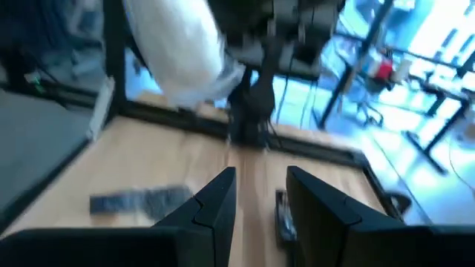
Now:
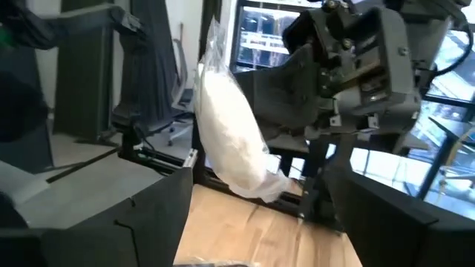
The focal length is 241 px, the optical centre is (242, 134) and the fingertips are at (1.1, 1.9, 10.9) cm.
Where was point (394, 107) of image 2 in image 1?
[318, 22]
